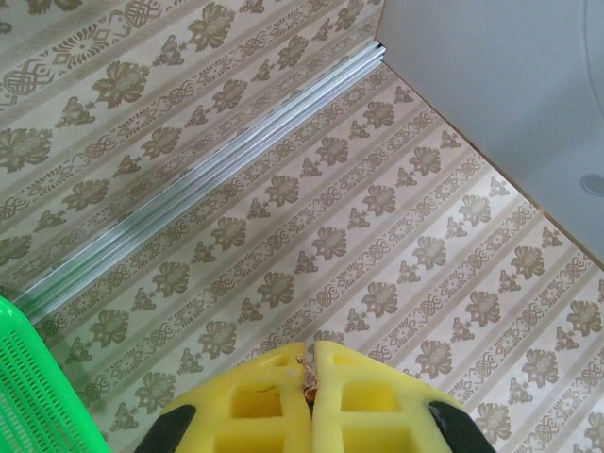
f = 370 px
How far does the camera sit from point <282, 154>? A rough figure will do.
76 cm.

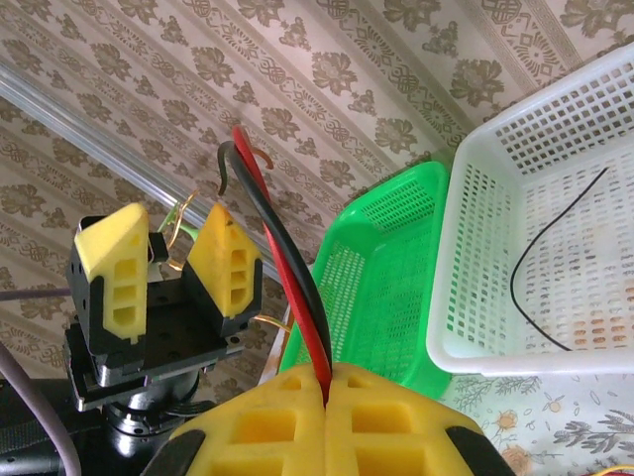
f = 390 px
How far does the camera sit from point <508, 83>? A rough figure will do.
49 cm.

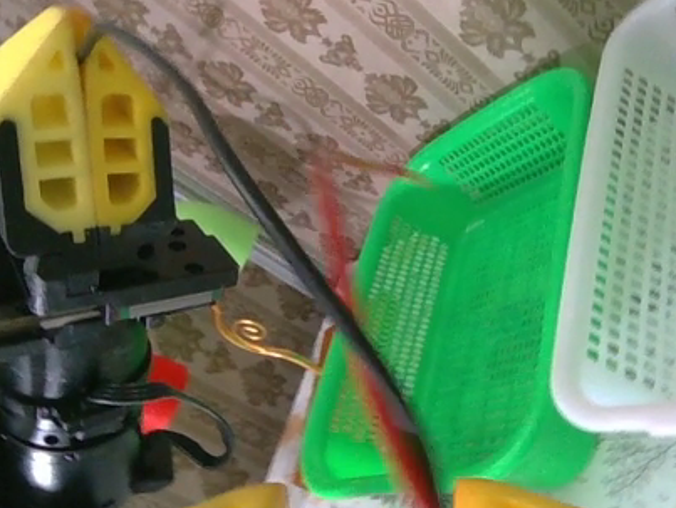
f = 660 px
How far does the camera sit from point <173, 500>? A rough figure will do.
81 cm.

